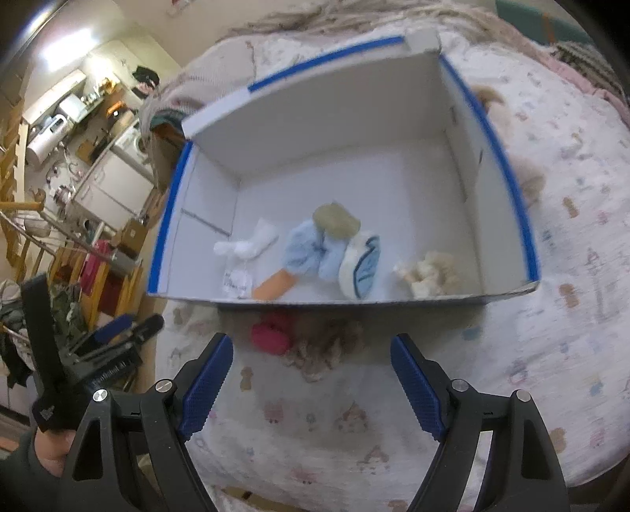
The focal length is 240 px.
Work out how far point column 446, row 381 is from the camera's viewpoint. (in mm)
72
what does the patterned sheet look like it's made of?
fabric, probably cotton
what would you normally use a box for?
storing or carrying things
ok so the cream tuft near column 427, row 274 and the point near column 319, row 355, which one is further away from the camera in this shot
point near column 319, row 355
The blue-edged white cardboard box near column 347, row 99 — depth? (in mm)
219
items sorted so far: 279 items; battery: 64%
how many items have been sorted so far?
279 items have been sorted so far.
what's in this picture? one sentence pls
A gripper with blue pads is in front of an open white box holding a few small soft-looking items, on a bed with a pale patterned sheet, with a cluttered room off to the left.
